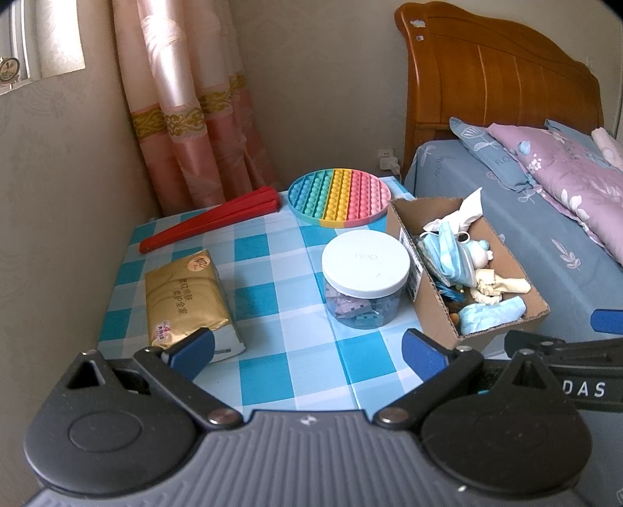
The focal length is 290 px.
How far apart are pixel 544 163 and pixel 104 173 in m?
1.143

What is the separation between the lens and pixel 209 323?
0.889ft

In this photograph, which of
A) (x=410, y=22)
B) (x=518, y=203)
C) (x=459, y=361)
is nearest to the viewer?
(x=459, y=361)

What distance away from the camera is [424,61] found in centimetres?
84.5

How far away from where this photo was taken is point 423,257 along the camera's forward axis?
13.93 inches

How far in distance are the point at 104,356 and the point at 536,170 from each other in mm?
1142

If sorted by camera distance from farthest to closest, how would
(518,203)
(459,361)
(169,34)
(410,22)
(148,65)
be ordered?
(410,22), (518,203), (148,65), (169,34), (459,361)

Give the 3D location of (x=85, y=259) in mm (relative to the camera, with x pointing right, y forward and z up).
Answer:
(-329, 335, 2)

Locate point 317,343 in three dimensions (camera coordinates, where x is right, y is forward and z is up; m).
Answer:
(0.009, 0.314, -0.091)

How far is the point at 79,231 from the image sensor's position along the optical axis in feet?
1.060

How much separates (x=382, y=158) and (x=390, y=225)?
0.991 metres

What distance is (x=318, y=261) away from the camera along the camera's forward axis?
1.349 feet

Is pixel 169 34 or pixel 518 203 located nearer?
pixel 169 34

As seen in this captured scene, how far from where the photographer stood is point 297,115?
3.497 ft

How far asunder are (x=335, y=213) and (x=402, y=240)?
0.528 ft

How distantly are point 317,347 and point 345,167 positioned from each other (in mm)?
1098

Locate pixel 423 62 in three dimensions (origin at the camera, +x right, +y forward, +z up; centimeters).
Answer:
(42.9, 84.7, 74.5)

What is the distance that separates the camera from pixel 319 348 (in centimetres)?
30.9

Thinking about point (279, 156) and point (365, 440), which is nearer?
point (365, 440)

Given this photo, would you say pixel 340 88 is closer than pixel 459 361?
No

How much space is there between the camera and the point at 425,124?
986 millimetres

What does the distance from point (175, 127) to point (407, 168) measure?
38.26 inches

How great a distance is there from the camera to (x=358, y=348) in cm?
30.4
